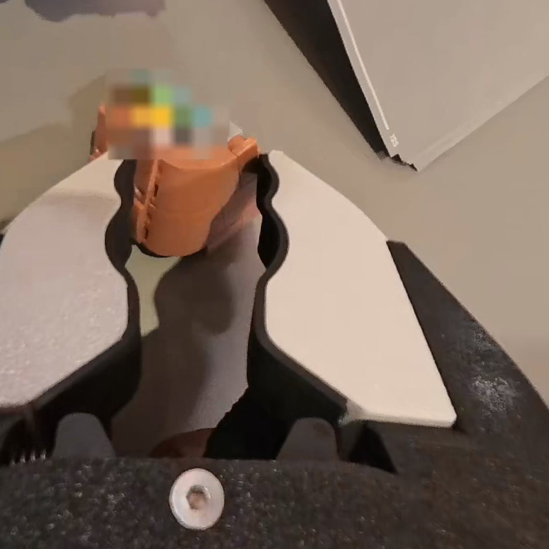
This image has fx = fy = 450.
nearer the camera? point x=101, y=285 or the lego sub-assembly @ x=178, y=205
point x=101, y=285

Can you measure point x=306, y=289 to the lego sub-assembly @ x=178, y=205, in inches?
around 2.1 in

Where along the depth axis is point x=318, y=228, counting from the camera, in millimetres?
around 100 mm

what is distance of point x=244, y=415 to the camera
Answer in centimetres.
around 16.4 cm

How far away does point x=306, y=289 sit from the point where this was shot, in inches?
around 3.4 in

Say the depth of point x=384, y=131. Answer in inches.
around 7.3 in

